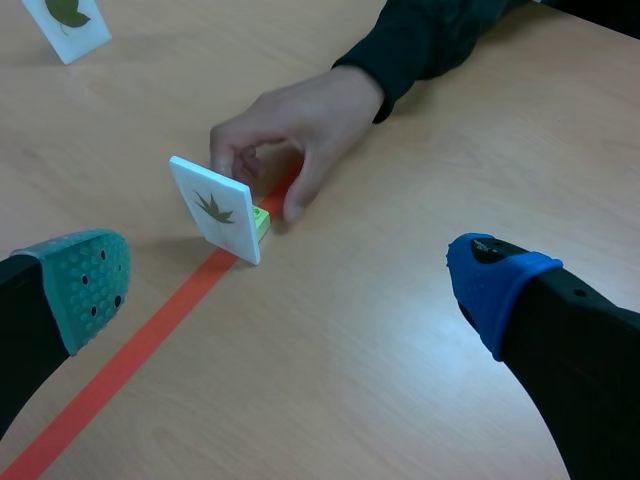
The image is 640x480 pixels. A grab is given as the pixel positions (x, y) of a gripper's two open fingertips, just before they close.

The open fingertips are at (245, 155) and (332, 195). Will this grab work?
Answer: No

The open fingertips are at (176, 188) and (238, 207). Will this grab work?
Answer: No

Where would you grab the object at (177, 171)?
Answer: [[173, 184], [261, 225]]

